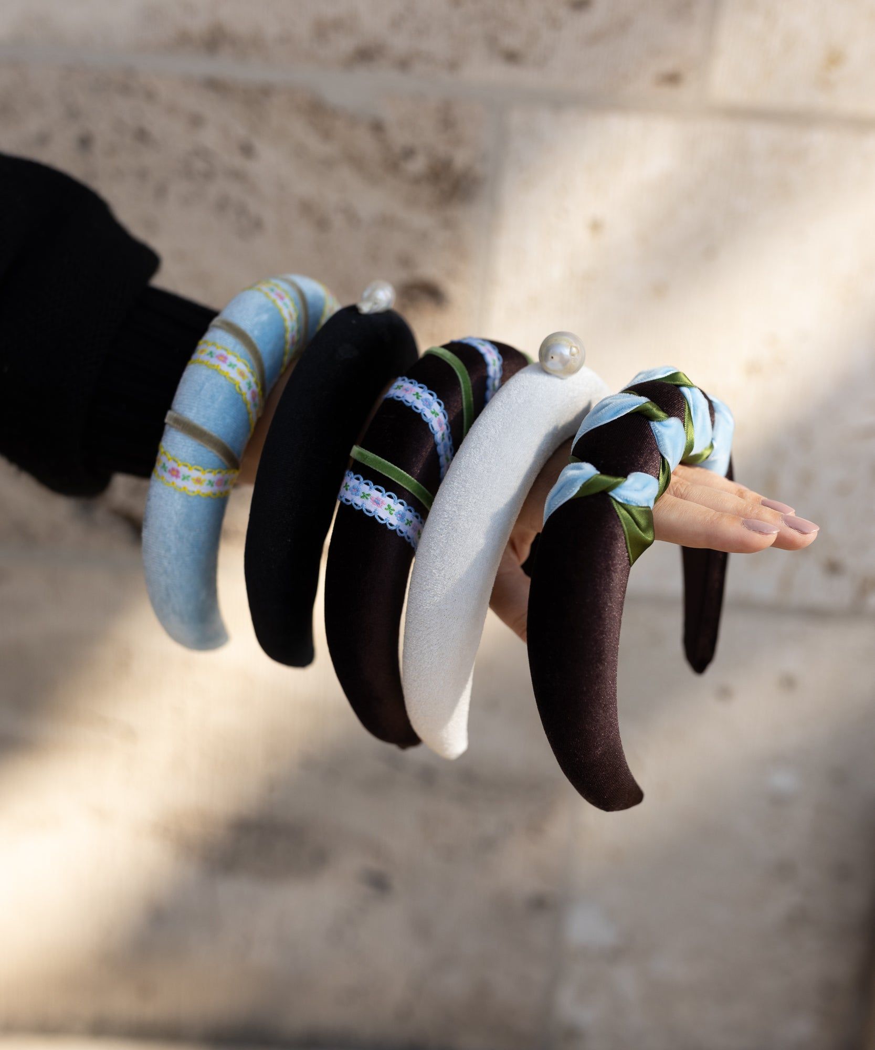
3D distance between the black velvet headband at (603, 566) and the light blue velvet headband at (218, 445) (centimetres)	18
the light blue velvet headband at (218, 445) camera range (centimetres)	45
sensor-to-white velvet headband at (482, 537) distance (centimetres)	40
